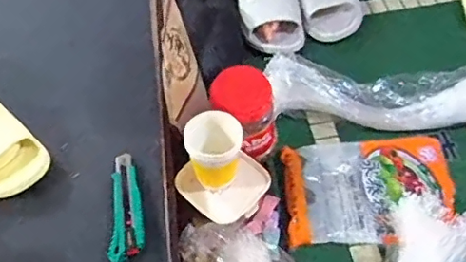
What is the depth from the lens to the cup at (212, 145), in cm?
71.7
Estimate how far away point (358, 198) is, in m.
0.759
